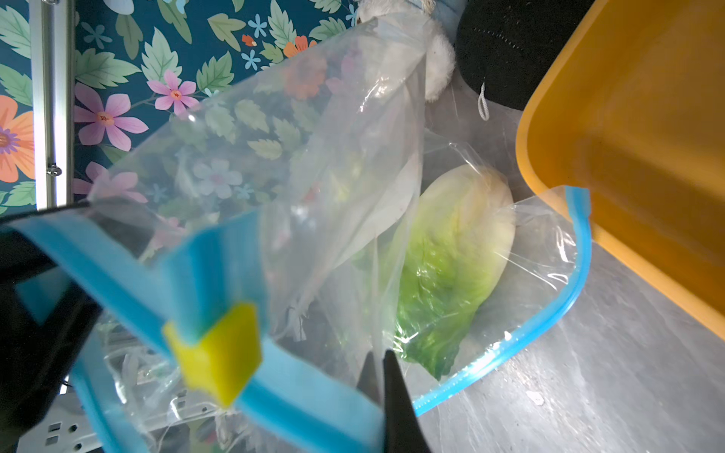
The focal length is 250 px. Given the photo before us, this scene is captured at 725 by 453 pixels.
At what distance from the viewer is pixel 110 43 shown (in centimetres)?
35.9

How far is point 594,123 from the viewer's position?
0.197 m

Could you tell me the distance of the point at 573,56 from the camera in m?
0.161

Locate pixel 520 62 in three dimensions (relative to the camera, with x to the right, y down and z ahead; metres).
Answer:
(0.099, -0.101, 0.173)

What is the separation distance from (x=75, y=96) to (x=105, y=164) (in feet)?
0.322

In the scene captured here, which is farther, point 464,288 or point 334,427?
point 464,288

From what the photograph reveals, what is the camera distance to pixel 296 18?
453 millimetres

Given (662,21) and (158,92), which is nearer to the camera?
(662,21)

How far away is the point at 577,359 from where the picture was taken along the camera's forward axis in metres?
0.201

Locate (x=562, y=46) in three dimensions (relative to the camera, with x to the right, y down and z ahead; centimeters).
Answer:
(12.0, -10.3, 16.1)

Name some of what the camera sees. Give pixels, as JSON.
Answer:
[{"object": "clear zipper bag", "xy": [254, 156]}]

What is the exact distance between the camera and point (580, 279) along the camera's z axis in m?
0.155

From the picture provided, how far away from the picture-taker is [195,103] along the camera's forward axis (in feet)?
1.452

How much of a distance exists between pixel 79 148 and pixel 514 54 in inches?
23.68

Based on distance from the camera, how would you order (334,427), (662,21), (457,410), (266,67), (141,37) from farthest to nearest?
(266,67), (141,37), (457,410), (662,21), (334,427)

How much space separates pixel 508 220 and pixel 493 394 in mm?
160

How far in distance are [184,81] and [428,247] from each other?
47.9 centimetres

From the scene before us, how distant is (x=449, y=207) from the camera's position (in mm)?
213
